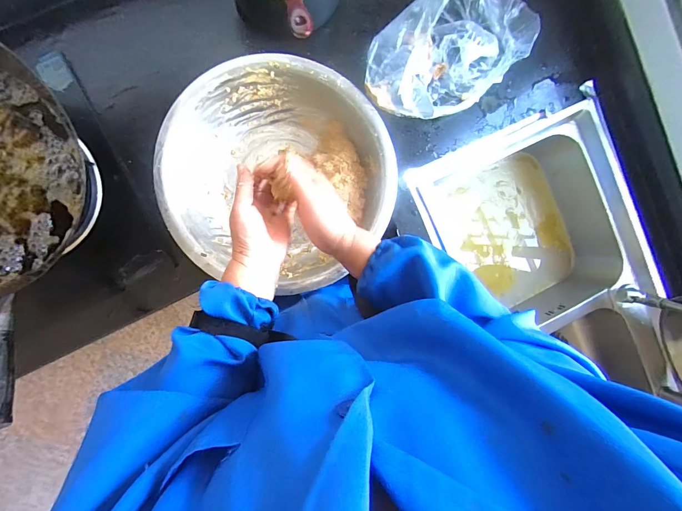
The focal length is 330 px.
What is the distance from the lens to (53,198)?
469 millimetres

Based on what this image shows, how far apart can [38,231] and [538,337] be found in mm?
655

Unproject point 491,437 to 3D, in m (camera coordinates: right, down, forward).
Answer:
(0.089, 0.108, 0.196)

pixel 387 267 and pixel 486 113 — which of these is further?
pixel 486 113

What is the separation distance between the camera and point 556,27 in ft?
1.991

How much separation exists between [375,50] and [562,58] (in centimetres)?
37.0

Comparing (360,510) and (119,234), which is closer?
(360,510)

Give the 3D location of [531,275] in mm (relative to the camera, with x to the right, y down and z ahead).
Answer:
(483, 51, 836)

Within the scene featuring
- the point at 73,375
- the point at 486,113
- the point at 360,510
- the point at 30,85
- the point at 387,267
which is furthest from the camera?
the point at 73,375

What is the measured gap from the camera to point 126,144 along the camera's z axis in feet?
1.927

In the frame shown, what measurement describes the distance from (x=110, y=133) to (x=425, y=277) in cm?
59.2

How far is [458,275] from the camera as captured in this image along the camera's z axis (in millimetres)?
370

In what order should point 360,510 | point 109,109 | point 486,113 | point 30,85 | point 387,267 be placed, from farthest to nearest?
point 486,113, point 109,109, point 30,85, point 387,267, point 360,510

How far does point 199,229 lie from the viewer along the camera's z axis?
0.542 m

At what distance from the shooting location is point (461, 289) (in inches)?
14.45

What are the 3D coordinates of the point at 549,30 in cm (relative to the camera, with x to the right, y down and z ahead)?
(38.7, -41.8, 61.2)

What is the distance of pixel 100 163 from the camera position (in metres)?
0.570

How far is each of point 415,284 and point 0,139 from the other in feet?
1.956

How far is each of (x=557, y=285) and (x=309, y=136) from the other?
693 mm

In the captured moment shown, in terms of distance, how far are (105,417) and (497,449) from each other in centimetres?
31.9

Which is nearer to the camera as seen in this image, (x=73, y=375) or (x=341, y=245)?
(x=341, y=245)

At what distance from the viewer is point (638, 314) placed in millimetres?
727

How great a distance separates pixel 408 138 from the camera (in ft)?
2.089
